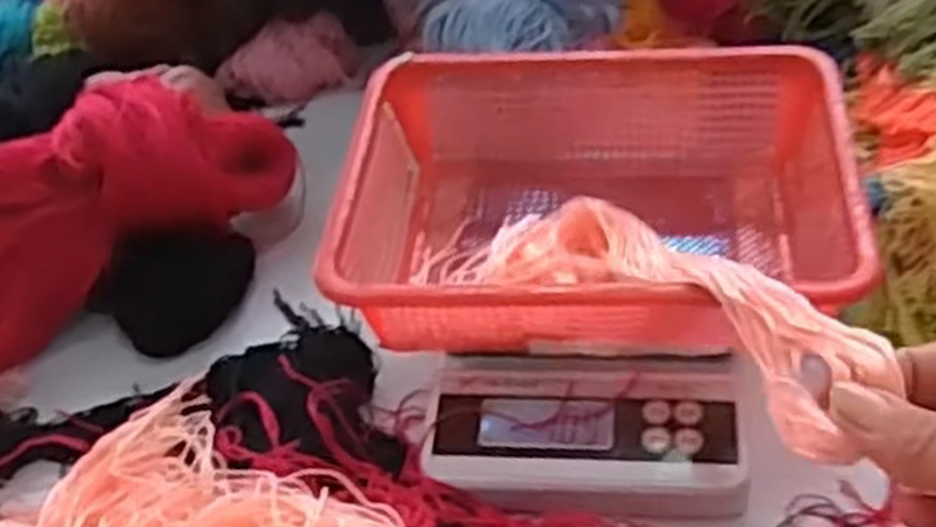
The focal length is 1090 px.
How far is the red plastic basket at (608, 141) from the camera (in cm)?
56.5
